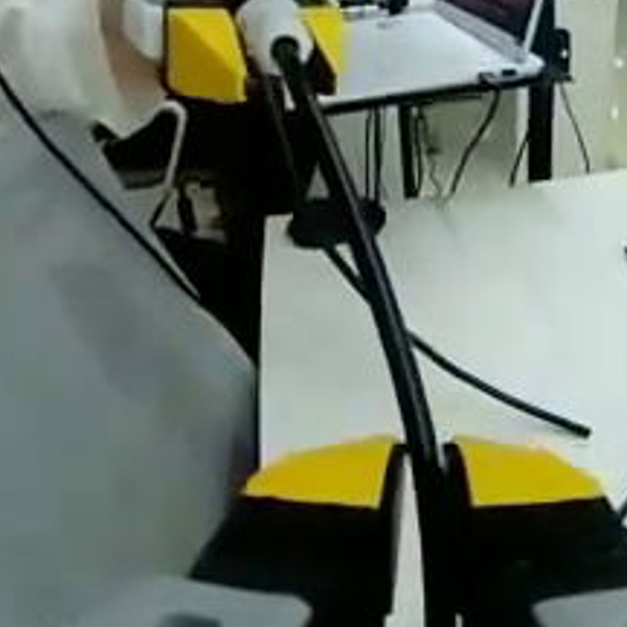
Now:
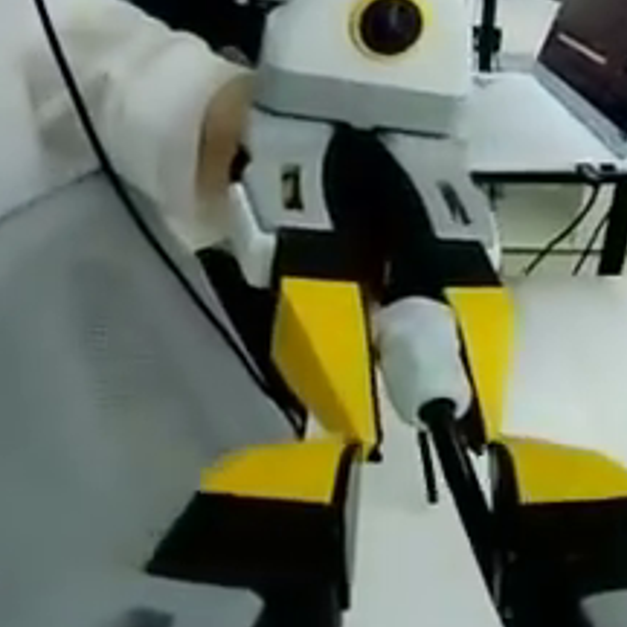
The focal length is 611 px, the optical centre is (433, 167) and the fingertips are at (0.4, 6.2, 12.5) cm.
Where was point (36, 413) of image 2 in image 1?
[3, 343]
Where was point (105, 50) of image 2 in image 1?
out of view
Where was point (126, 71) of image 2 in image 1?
[31, 2]
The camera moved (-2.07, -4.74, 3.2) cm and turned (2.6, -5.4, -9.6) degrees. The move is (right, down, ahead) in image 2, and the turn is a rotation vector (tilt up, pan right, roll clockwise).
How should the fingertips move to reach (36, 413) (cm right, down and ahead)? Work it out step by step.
In image 1: (3, 343)
Lens distortion: too large to triangulate
Depth ≈ 20.8 cm
Right of the camera ≈ -17.2 cm
Down from the camera ≈ 10.7 cm
Offset = (right, down, depth) − fingertips = (-17.2, 10.7, 20.8) − (0.4, 6.2, 12.5) = (-17.6, 4.5, 8.3) cm
Would the fingertips close on that exact spot? no
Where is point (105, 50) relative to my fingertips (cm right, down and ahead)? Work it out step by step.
In image 1: out of view, so can't triangulate
Depth ≈ 28.6 cm
Right of the camera ≈ -17.3 cm
Down from the camera ≈ -6.2 cm
Offset = (right, down, depth) − fingertips = (-17.3, -6.2, 28.6) − (0.4, 6.2, 12.5) = (-17.7, -12.4, 16.1) cm
Would the fingertips close on that exact spot? no
